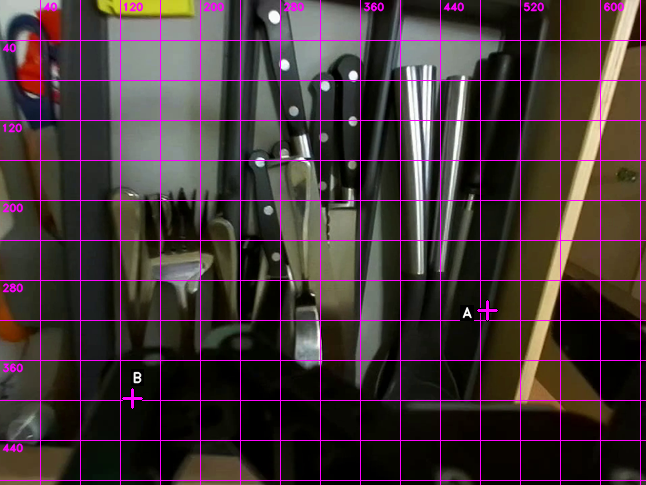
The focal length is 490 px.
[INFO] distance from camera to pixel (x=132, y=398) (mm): 95
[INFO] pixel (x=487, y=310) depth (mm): 437
